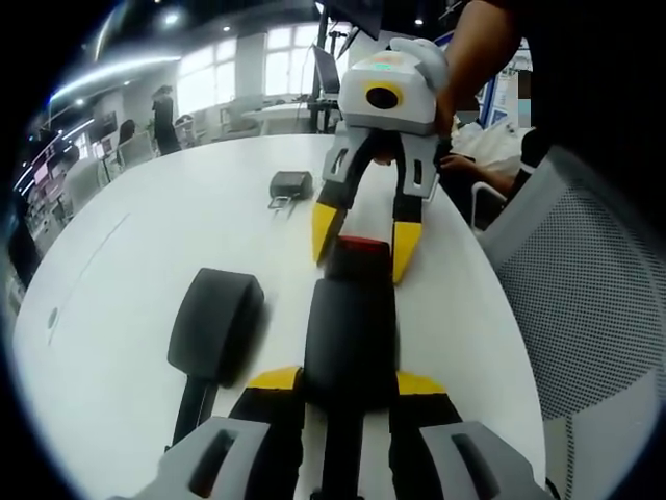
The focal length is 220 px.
does the surface at 273,408 exceed 200 millimetres in distance from the camera
True or false?

False

How far does the surface at 433,346 lie from the point of view of this shot? Tell me briefly.

Estimated at 141 millimetres.

how far is it the surface at 279,168 to the surface at 211,107
Tell me briefly.

4679 millimetres

The surface at 279,168 — depth? Tell me briefly.

354 millimetres or so.

Tell me the distance between the camera and the surface at 199,280. Tell me briefly.

It's roughly 130 millimetres from the lens.

Depth check: which is nearer the camera, the surface at 211,107 or the surface at 177,200? Tell me briefly.

Looks like the surface at 177,200.

